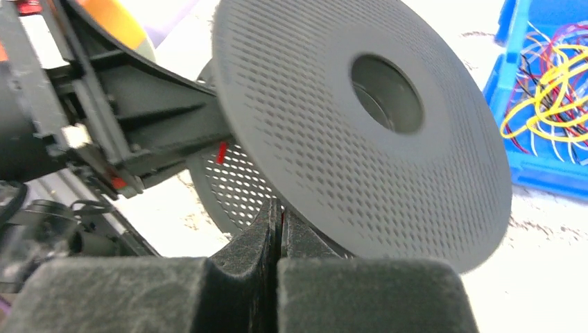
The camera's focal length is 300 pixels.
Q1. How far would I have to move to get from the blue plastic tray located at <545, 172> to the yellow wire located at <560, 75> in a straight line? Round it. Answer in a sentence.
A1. The blue plastic tray located at <545, 172> and the yellow wire located at <560, 75> are 0.12 m apart.

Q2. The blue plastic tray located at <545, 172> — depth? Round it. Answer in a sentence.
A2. The z-distance from the camera to the blue plastic tray located at <545, 172> is 0.26 m.

